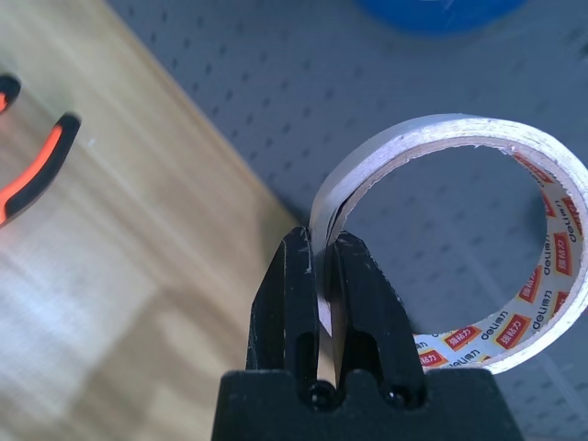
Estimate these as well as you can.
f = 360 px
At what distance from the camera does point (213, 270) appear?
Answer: Approx. 10.9 in.
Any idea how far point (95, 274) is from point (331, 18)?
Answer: Approx. 8.4 in.
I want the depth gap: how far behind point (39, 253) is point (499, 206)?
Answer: Approx. 1.3 in.
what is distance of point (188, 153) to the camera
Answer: Approx. 11.7 in.
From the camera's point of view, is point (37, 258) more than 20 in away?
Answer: No.
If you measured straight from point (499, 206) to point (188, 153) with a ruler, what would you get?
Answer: Approx. 9.2 in.
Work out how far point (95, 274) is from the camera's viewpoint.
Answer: Approx. 8.9 in.
